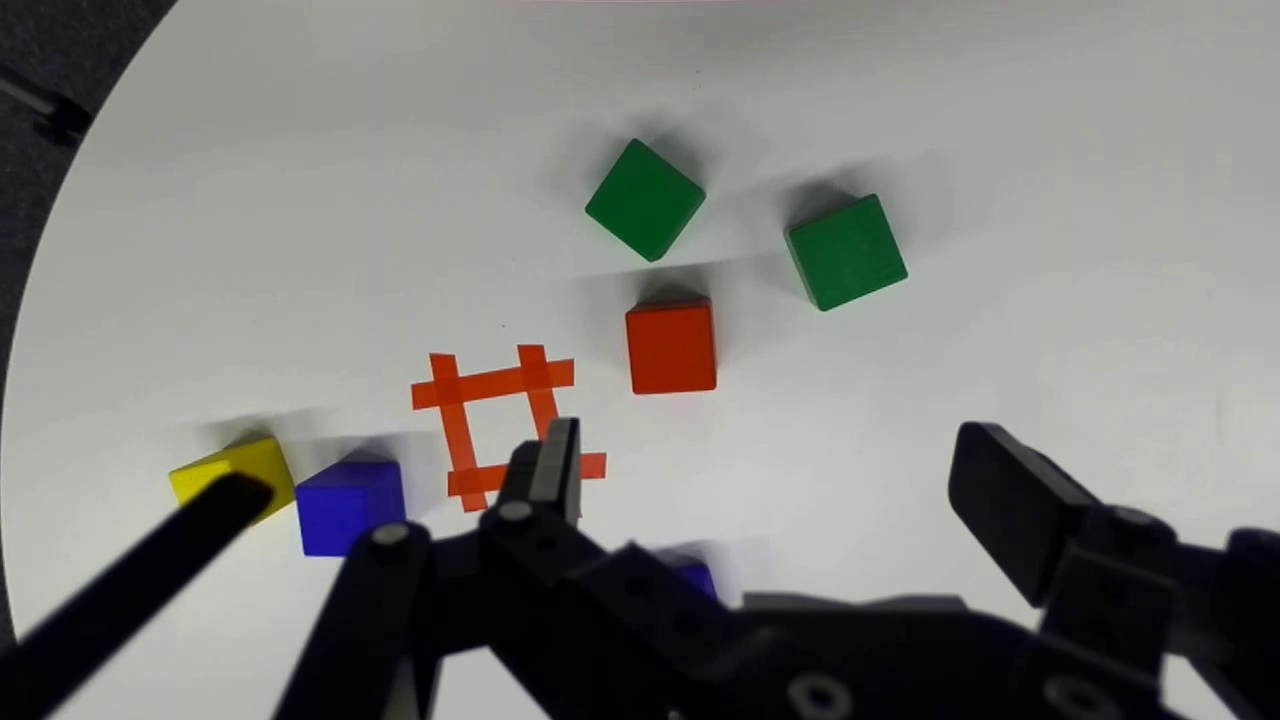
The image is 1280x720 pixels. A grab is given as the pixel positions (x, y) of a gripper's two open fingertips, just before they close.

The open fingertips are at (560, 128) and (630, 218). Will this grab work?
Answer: No

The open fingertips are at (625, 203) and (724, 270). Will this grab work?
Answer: No

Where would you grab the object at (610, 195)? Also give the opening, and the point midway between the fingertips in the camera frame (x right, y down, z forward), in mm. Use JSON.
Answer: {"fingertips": [[602, 167], [697, 239]], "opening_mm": 72, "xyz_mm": [12, -93, 410]}

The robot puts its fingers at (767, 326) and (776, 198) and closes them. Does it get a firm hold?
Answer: No

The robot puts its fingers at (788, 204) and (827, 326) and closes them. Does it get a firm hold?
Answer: Yes

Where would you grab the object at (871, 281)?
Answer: [[780, 277], [900, 227]]

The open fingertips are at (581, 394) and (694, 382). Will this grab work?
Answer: No

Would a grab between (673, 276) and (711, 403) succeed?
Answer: Yes

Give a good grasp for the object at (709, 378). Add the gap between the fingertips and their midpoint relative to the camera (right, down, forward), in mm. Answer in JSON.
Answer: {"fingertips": [[619, 347], [732, 339]], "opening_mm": 70, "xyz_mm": [28, -10, 424]}

